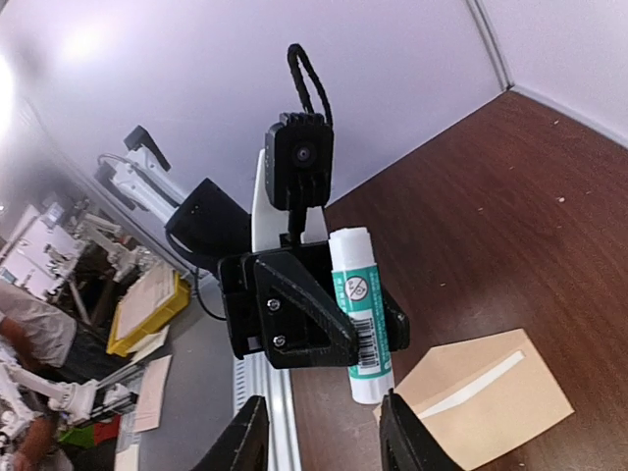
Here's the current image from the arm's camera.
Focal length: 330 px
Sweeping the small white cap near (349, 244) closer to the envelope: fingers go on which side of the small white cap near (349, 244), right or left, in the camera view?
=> left
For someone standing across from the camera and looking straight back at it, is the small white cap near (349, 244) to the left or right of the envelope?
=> right
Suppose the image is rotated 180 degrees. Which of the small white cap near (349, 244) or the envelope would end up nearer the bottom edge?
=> the small white cap
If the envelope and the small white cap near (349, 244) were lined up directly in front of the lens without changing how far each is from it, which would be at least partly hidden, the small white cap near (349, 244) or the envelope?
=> the envelope
